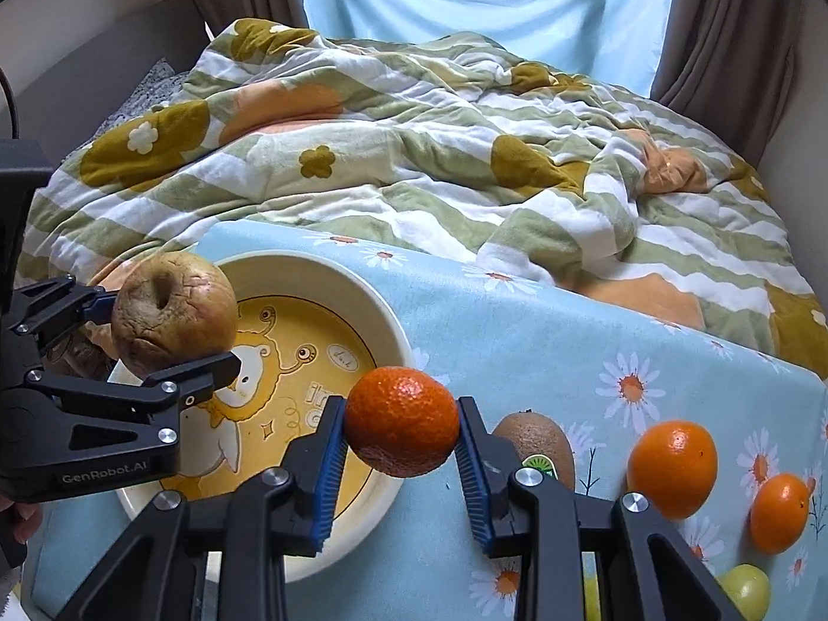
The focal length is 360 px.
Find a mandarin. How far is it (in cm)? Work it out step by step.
Location: (401, 422)
Edges: (344, 420), (459, 425)
Span in the image = sqrt((459 - 344)^2 + (425 - 420)^2) = 115 px
Physical span: about 3.4 cm
Depth = focal length * physical span / span in the image = 360 * 3.4 / 115 = 10.6 cm
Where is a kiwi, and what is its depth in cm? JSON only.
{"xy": [536, 440], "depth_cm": 15.8}
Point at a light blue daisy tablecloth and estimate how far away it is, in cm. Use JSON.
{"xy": [575, 327], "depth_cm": 22.4}
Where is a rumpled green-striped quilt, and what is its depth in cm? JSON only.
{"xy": [397, 150], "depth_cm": 57.3}
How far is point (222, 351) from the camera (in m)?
0.163
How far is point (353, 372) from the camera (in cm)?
21.1
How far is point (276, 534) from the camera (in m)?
0.064
